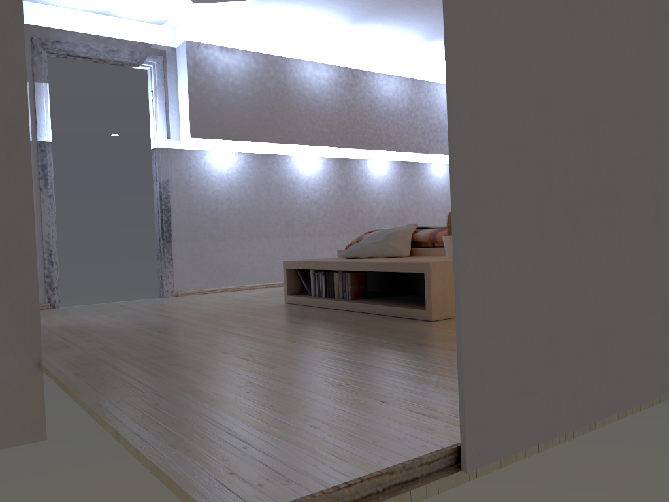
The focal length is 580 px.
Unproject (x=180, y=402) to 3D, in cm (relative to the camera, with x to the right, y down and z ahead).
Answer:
(-44, 43, 166)

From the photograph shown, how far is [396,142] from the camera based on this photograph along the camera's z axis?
20.8 feet

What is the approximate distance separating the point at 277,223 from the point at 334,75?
5.29ft

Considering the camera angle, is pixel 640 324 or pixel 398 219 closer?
pixel 640 324

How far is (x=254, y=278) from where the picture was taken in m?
5.57

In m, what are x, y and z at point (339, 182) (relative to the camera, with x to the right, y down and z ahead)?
(0.05, -0.73, 6.16)

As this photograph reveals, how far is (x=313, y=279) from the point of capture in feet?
13.2

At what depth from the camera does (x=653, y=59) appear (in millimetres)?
1499

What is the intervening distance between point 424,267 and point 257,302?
68.0 inches

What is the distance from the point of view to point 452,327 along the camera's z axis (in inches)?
110

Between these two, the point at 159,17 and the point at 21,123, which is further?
the point at 159,17

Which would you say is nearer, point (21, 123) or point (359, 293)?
point (21, 123)

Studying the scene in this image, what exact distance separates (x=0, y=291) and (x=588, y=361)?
2148mm

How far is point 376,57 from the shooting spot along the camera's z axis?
6.19m

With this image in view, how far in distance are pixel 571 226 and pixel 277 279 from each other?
4583 millimetres

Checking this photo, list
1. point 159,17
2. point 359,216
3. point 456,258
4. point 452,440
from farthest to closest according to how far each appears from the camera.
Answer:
1. point 359,216
2. point 159,17
3. point 452,440
4. point 456,258

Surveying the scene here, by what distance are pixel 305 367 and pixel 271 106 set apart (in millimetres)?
3849

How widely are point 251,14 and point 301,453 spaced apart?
14.7 ft

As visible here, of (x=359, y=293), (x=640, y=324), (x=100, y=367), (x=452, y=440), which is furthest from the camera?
(x=359, y=293)

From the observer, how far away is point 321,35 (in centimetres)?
550

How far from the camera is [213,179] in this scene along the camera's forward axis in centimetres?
534

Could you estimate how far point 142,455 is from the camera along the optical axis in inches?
49.6

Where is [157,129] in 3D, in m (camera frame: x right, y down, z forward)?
(-1.54, -1.05, 5.03)
